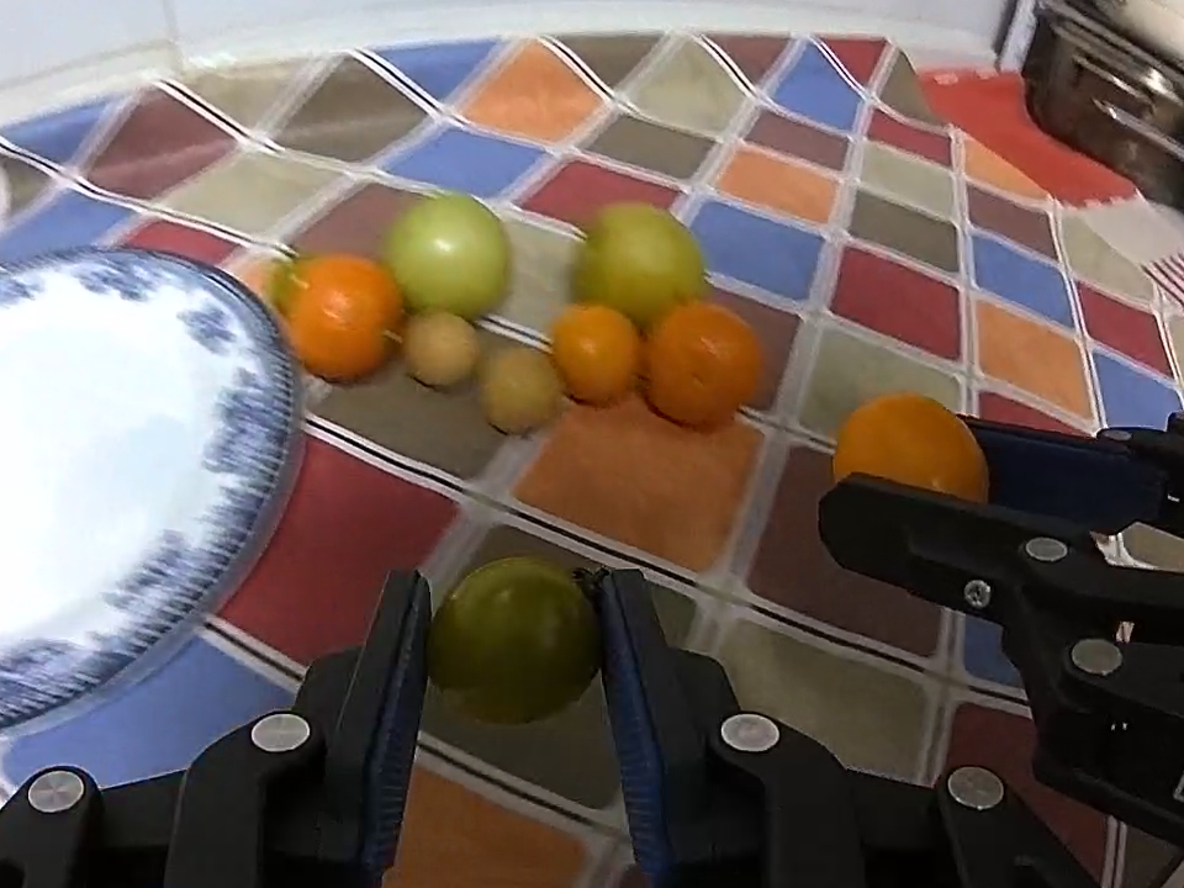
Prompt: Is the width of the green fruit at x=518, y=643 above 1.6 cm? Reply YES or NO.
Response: YES

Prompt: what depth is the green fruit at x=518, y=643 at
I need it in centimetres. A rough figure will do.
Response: About 11 cm from the camera.

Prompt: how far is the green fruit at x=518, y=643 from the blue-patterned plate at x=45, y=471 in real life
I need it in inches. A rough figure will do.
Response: ~8 in

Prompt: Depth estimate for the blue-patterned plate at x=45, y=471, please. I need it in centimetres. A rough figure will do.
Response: Somewhere near 22 cm.

